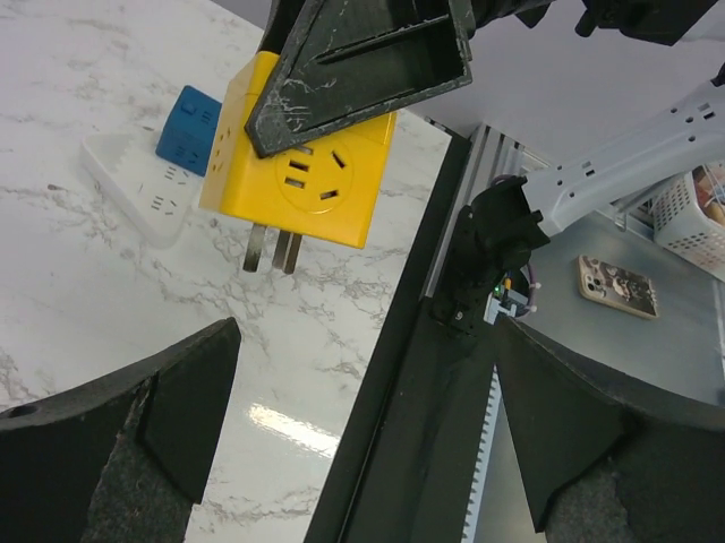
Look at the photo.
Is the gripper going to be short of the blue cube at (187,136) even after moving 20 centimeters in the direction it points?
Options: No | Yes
Yes
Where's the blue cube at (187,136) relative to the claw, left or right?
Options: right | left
left
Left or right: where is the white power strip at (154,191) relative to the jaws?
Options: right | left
left
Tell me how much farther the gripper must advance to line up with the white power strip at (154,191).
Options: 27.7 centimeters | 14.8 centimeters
27.7 centimeters
